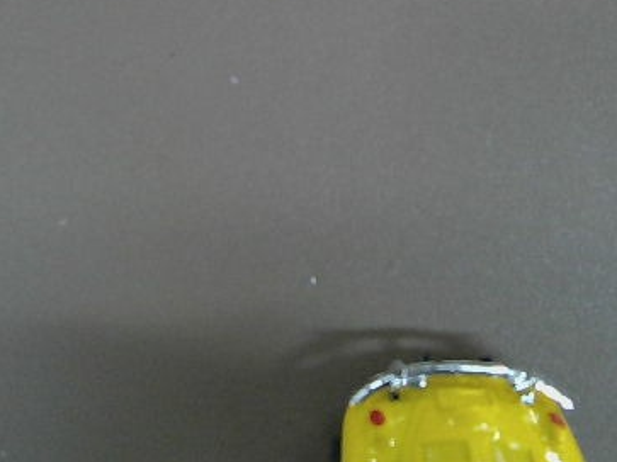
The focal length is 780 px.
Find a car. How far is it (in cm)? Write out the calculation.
Position in the image: (459, 450)
Edges: (340, 452), (580, 452)
Apparent size = 580 - 340 = 240 px
True size ≈ 4.5 cm
Depth = focal length × true size / apparent size = 780 × 4.5 / 240 = 14.6 cm
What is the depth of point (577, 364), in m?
0.168
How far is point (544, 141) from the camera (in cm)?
16.6
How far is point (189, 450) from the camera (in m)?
0.167
